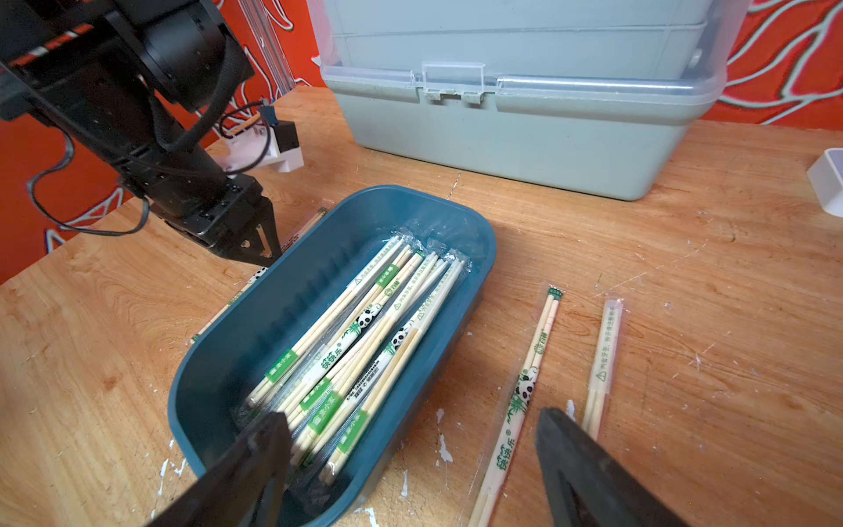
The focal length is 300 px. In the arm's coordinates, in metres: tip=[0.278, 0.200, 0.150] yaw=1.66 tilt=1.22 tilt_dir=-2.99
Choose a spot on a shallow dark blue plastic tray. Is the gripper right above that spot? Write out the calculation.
Shallow dark blue plastic tray: pixel (273, 313)
Where the gripper would land: (449, 490)
Offset right in the image ~ -0.149 m
Offset up in the image ~ 0.121 m
Image right, in the arm's axes = (cos(yaw), sin(yaw)) = (cos(1.66), sin(1.66)) = (-0.089, 0.996)
Image up, in the arm's axes = (-sin(yaw), cos(yaw)) = (-0.996, -0.089)
Move = offset right * image right + offset up * image up = -0.149 * (-0.089, 0.996) + 0.121 * (-0.996, -0.089) = (-0.107, -0.159) m
Target = tip + move = (0.278, 0.200) + (-0.107, -0.159) = (0.171, 0.041) m
Distance to move = sqrt((-0.107)**2 + (-0.159)**2) = 0.192 m
Lined up (within 0.02 m)? 0.192 >= 0.02, so no
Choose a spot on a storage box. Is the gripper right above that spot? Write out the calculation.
Storage box: pixel (557, 94)
Where the gripper would land: (449, 490)
Offset right in the image ~ 0.126 m
Offset up in the image ~ 0.253 m
Image right, in the arm's axes = (cos(yaw), sin(yaw)) = (cos(1.66), sin(1.66)) = (-0.089, 0.996)
Image up, in the arm's axes = (-sin(yaw), cos(yaw)) = (-0.996, -0.089)
Move = offset right * image right + offset up * image up = 0.126 * (-0.089, 0.996) + 0.253 * (-0.996, -0.089) = (-0.263, 0.103) m
Target = tip + move = (0.278, 0.200) + (-0.263, 0.103) = (0.015, 0.303) m
Distance to move = sqrt((-0.263)**2 + 0.103**2) = 0.282 m
Lined up (within 0.02 m)? 0.282 >= 0.02, so no
